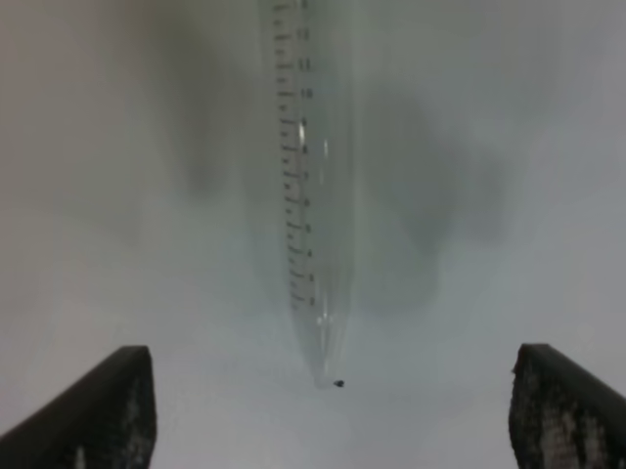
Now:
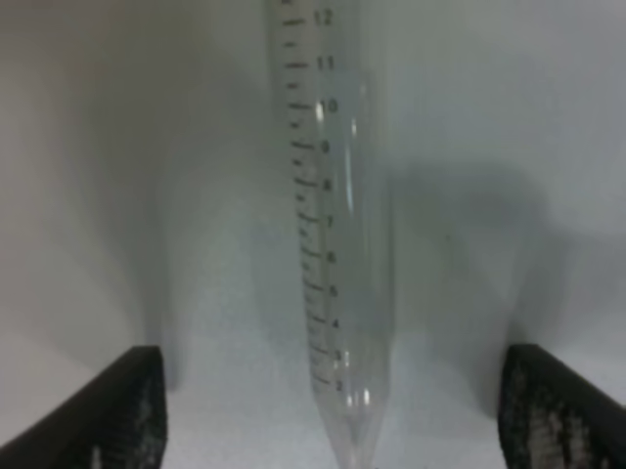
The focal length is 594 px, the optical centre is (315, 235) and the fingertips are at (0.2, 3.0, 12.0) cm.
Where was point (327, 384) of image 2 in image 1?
[302, 301]
